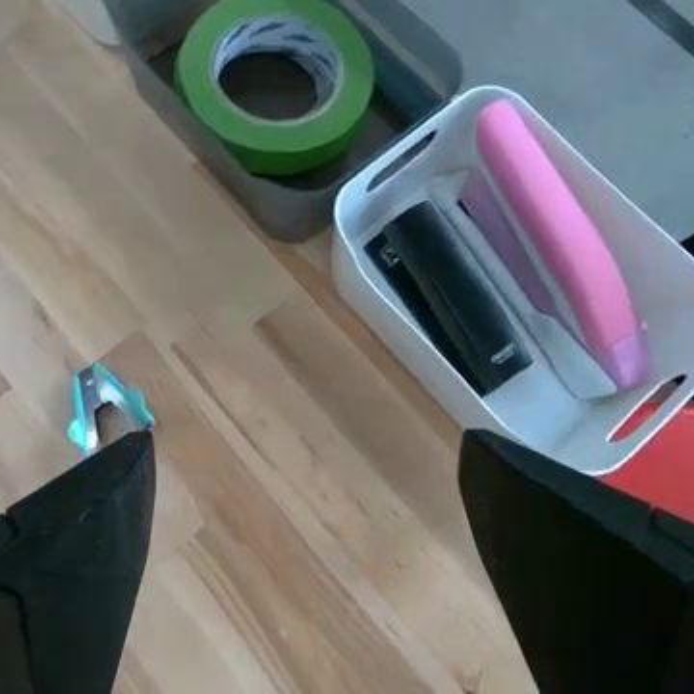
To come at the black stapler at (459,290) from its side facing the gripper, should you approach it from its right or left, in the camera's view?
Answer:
left
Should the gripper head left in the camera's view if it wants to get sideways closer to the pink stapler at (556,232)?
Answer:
no
